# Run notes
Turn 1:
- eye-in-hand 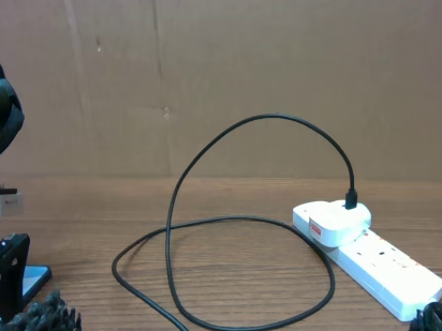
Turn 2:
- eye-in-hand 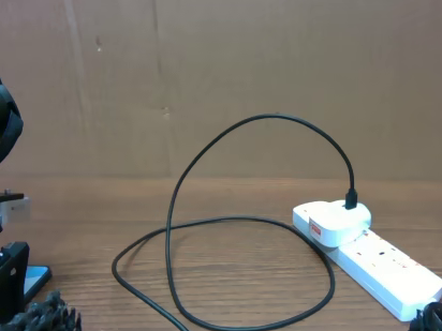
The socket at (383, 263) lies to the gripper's right.
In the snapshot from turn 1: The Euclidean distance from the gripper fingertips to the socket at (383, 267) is 30 centimetres.
